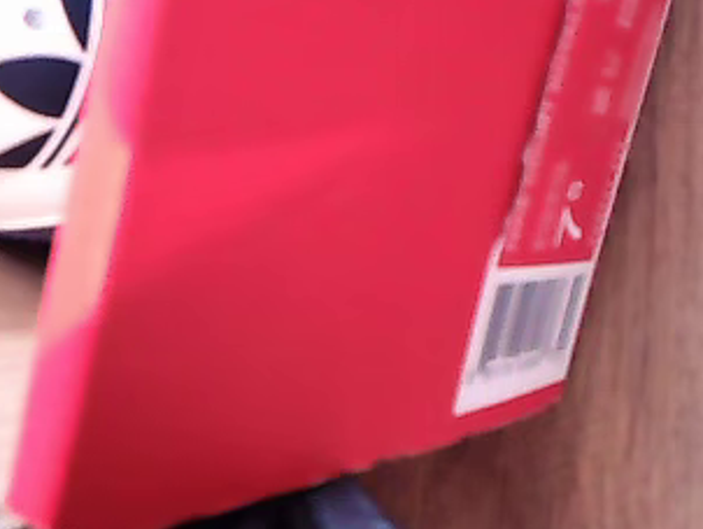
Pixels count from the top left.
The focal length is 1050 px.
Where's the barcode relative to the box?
The barcode is on a white label on the box, near its lower right edge.
From the camera, how far is the spot at pixel [611, 518]? Give it in inches.
About 7.0 in from the camera.
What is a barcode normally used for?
It's scanned to identify a product, for example at checkout or in stock tracking.
Estimate how far from the lens the red shoebox at [366, 54] is. Give it in inches.
Close to 3.7 in.
Estimate the distance between the camera and the spot at pixel [380, 436]. Give it in inches.
Roughly 4.7 in.
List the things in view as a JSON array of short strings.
["red box", "white label with barcode", "black and white object", "brown wood-look surface", "dark object at the bottom edge"]
Is the spot at pixel [261, 355] in front of the spot at pixel [145, 40], as seen from the camera? Reply YES or NO.
NO
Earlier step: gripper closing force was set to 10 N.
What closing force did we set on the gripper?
10 N
